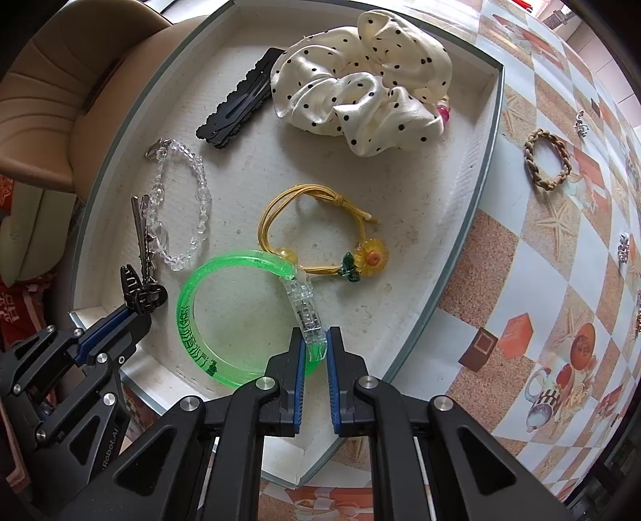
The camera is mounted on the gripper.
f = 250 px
| estimated depth of the polka-dot scrunchie at column 361, row 88 | 8.5 centimetres |
| distance between the black snap clip at column 236, row 106 and the polka-dot scrunchie at column 361, row 88 | 8.0 centimetres |
| distance between the dark star-studded hair clip at column 140, row 241 and the shallow white tray at column 477, row 168 | 19.1 centimetres |
| farther from lens, the dark star-studded hair clip at column 140, row 241 or the shallow white tray at column 477, row 168 | The dark star-studded hair clip |
| viewer distance to the black snap clip at column 236, row 106 | 12.1 centimetres |
